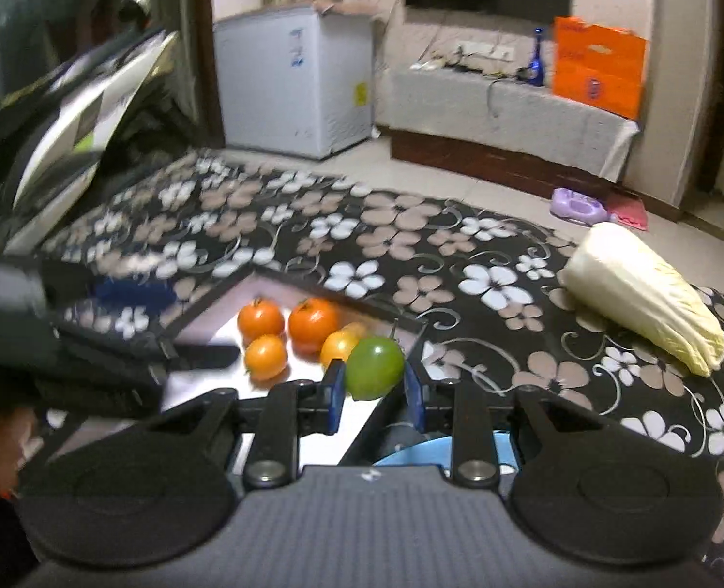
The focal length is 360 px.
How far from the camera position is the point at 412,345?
0.877 ft

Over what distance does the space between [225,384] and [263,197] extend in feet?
1.10

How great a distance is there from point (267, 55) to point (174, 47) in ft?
2.46

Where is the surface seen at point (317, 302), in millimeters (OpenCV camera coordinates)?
(-34, 7, 277)

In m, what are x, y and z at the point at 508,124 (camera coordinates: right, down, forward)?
(0.664, -0.765, 1.406)

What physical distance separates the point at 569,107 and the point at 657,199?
0.86 m

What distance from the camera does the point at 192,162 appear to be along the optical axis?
0.66 meters

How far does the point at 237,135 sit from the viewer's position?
2037 mm

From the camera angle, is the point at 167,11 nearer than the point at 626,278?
No

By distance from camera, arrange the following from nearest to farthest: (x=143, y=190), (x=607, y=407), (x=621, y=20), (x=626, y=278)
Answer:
(x=607, y=407)
(x=626, y=278)
(x=143, y=190)
(x=621, y=20)

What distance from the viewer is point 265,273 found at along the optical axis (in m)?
0.32

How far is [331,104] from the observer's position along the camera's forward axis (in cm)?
172.4

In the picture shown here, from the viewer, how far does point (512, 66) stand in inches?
60.33

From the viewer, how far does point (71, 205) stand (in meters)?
0.81

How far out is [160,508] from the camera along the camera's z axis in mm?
42

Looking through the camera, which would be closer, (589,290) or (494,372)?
(494,372)

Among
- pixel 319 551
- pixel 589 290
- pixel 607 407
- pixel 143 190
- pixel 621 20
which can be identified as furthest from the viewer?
pixel 621 20

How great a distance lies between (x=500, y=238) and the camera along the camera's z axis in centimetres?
42.0

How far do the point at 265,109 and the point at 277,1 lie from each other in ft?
2.93

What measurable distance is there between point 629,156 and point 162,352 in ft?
6.88

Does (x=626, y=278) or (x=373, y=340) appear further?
(x=626, y=278)

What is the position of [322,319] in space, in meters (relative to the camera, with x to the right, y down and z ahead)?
(-0.030, 0.019, 0.267)

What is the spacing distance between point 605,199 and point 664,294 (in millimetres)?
1457
